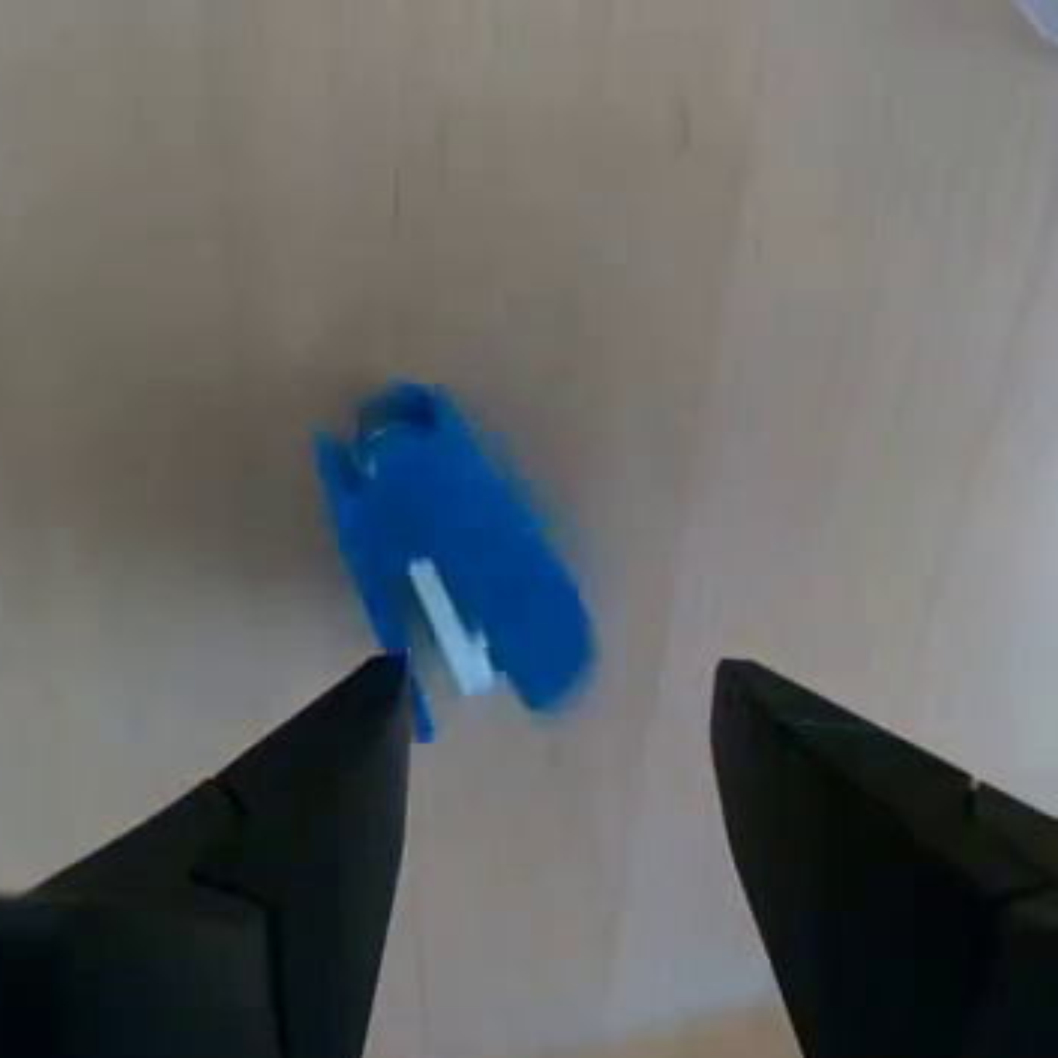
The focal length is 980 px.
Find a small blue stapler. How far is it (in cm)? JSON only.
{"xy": [457, 570], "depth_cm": 10.5}
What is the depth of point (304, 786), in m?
0.07
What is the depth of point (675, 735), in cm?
14.6
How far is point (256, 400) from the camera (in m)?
0.11
